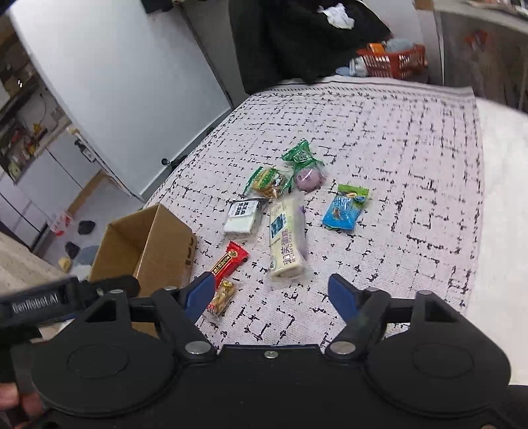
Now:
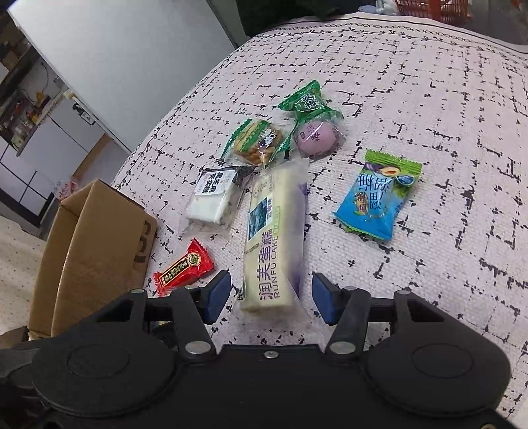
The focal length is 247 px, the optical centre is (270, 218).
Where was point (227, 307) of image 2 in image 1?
[260, 280]
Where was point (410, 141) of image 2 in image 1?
[365, 177]
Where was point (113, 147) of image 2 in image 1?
[107, 183]
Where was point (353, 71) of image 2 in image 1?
[330, 130]
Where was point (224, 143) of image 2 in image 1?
[243, 183]
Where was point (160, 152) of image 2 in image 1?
[187, 189]
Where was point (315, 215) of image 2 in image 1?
[310, 223]
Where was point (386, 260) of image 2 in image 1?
[352, 241]
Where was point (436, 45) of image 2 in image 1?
[391, 102]
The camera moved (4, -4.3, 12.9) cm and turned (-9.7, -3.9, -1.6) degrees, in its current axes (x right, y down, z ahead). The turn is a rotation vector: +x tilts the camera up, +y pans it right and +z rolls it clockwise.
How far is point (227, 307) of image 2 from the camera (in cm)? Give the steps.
Match in image 1: (260, 280)
Lens distortion: too large to triangulate
Depth by eye ≈ 18.1 cm
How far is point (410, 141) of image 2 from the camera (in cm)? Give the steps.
Match in image 1: (365, 177)
Lens distortion: too large to triangulate
Depth by eye ≈ 17.9 cm
